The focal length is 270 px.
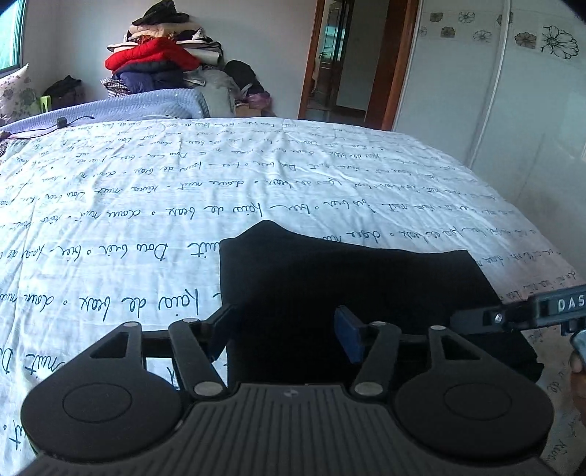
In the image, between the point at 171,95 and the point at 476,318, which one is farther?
the point at 171,95

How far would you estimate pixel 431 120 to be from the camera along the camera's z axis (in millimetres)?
1179

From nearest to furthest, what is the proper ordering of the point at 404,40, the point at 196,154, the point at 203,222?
the point at 203,222 → the point at 196,154 → the point at 404,40

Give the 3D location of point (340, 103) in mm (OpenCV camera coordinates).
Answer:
(770, -2226, 3851)

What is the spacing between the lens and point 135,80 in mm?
1338

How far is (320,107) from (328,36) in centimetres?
126.2

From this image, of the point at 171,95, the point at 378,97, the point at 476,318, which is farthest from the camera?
the point at 378,97

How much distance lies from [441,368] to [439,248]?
0.296 meters

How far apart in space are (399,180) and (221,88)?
184.2 cm

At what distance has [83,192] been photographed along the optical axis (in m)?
0.300

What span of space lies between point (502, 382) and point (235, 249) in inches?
8.82

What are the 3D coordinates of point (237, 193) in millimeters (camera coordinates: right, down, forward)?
(-69, -65, 343)

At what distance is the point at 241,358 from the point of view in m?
0.158

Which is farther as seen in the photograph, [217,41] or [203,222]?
[217,41]

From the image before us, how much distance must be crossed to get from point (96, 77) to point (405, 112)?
8.842 feet

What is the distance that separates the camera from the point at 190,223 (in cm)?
28.5

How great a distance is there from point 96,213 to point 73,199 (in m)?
0.070

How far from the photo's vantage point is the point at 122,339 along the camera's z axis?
0.080 metres

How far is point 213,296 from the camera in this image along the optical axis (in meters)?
0.217

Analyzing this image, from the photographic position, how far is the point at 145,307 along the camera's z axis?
7.73 inches

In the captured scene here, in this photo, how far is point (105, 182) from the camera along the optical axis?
32.5 centimetres

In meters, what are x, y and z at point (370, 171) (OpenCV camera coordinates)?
(0.141, -0.129, 0.462)

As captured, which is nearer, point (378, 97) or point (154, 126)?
point (154, 126)
